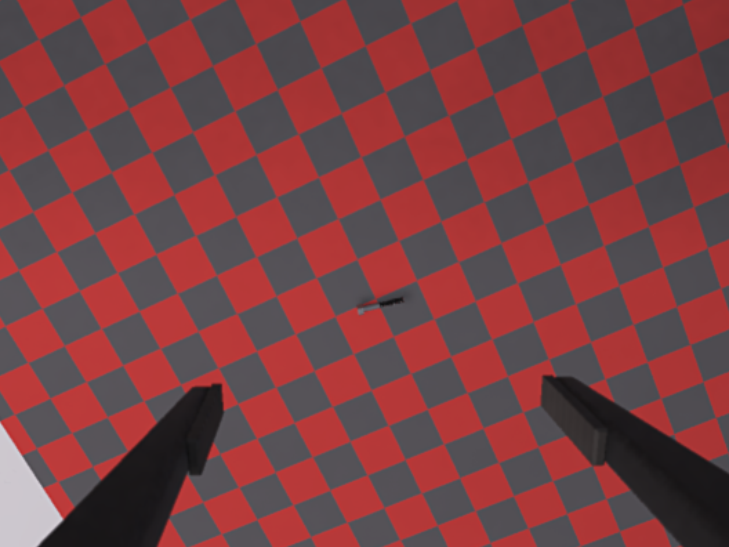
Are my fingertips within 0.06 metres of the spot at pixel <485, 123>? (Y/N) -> N
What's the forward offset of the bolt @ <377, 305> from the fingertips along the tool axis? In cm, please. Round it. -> 10 centimetres
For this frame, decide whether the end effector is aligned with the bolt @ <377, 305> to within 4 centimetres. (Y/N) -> Y
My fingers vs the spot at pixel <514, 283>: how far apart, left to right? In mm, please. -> right by 75 millimetres
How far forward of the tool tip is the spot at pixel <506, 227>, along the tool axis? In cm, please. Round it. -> 11 centimetres
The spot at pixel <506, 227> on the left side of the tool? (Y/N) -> N
